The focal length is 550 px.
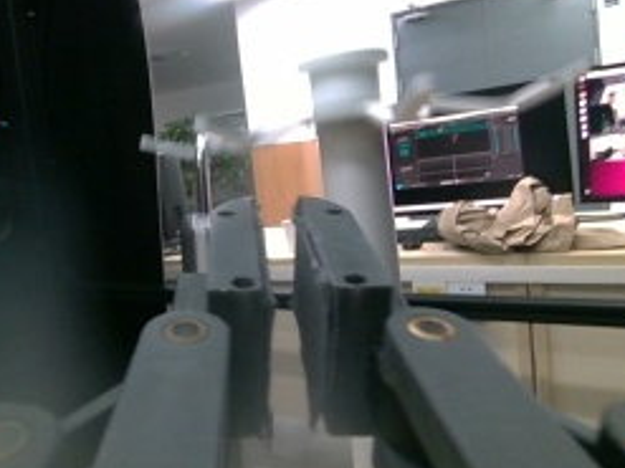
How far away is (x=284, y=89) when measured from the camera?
4.506m

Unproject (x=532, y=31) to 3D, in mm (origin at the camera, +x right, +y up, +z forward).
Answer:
(1434, 1343, 3829)

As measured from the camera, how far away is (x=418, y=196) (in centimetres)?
173.2

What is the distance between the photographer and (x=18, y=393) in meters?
1.457

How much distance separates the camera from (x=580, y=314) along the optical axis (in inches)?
37.84

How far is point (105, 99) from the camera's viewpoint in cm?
133.3

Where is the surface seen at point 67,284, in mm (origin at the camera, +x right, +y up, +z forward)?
(-671, -140, 1428)

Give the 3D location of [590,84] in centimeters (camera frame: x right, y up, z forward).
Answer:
(69.0, 37.8, 148.5)

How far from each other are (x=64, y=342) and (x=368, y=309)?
5.116 ft

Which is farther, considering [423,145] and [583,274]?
[423,145]

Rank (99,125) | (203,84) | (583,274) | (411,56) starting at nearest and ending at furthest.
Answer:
(583,274) < (99,125) < (411,56) < (203,84)

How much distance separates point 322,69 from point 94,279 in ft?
4.652

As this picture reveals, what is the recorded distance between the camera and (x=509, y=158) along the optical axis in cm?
161.5

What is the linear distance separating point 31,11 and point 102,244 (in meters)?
0.661

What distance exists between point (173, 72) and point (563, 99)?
153.91 inches

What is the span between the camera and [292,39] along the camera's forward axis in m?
4.438

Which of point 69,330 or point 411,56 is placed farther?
point 411,56

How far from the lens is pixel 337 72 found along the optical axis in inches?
5.84

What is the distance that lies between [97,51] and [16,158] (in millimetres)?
375

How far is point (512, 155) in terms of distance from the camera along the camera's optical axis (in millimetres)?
1609

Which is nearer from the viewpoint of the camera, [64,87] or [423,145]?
[64,87]

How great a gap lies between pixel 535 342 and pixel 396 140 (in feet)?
2.282

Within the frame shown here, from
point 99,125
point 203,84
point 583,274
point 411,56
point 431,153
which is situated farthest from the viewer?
point 203,84
